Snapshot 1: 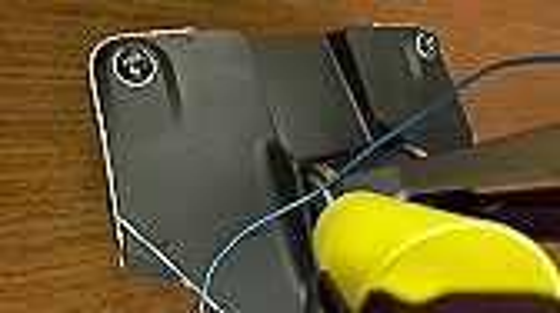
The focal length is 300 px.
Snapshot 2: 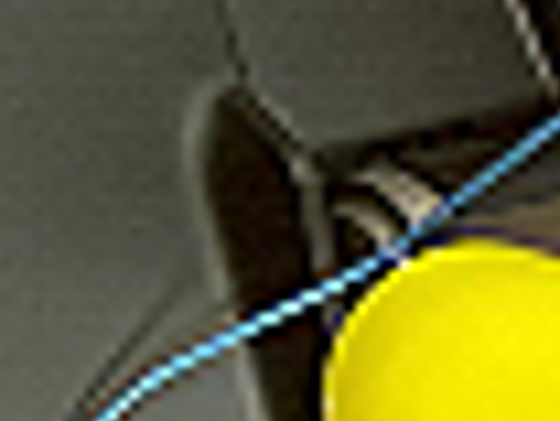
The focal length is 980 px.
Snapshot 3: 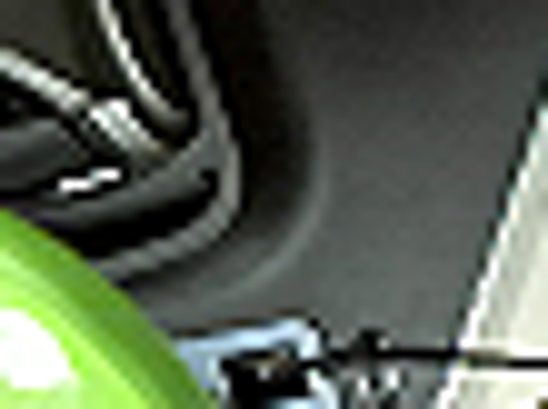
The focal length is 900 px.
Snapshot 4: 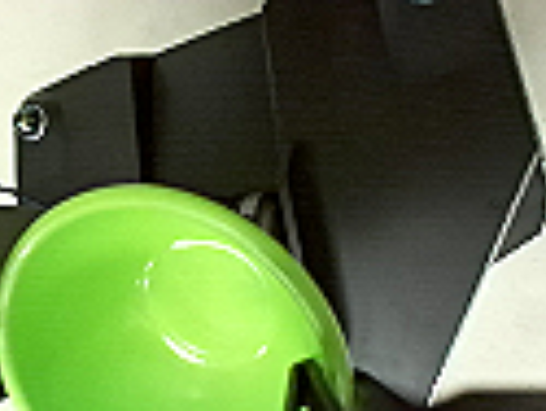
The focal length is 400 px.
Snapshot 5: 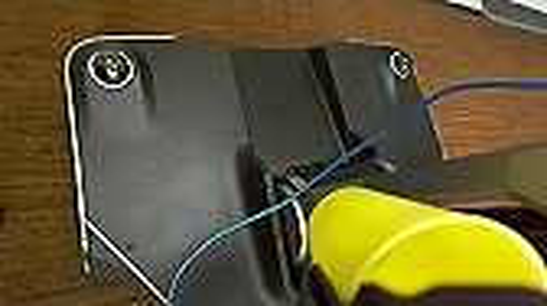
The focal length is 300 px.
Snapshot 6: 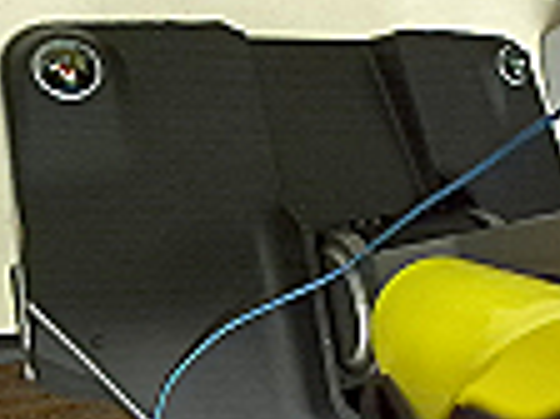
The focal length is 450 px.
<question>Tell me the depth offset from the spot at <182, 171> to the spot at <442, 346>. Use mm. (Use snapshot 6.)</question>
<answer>Roughly -264 mm</answer>
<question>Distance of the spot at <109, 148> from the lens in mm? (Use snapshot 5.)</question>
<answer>Roughly 377 mm</answer>
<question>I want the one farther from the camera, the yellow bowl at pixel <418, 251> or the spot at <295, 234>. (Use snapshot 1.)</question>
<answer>The spot at <295, 234></answer>
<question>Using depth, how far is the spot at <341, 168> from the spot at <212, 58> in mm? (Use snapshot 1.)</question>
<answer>Roughly 255 mm</answer>
